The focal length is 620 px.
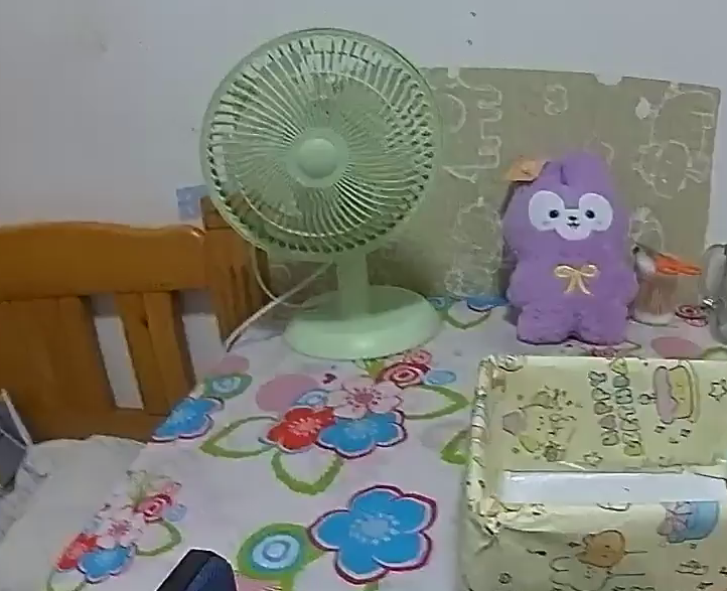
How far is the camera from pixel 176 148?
786mm

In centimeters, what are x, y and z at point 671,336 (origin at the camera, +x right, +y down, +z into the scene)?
(33.8, 4.0, 62.4)

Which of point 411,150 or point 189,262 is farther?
point 189,262

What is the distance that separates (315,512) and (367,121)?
318 millimetres

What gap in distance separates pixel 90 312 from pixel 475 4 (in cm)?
68.2

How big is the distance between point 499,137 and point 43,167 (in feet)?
2.14

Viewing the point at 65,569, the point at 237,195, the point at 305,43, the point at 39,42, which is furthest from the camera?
the point at 39,42

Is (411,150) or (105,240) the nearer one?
(411,150)

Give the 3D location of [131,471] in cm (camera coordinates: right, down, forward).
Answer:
(-19.6, 13.6, 47.1)

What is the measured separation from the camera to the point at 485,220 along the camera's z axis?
74.5 centimetres

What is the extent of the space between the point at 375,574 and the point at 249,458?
168 mm

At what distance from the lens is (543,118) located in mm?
690

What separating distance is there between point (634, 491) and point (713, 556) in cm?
13.6

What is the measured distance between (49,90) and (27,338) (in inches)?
15.07

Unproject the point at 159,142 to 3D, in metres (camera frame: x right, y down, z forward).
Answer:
(-0.278, -0.207, 0.787)

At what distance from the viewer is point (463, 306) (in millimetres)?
742

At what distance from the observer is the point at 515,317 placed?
703 mm

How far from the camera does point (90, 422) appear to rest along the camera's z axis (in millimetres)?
942

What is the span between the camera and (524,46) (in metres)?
0.67

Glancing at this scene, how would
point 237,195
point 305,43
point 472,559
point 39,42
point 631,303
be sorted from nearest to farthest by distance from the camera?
point 472,559
point 305,43
point 237,195
point 631,303
point 39,42

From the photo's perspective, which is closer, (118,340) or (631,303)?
(631,303)

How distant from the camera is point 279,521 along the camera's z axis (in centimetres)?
40.2

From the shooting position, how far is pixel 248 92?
1.696 ft
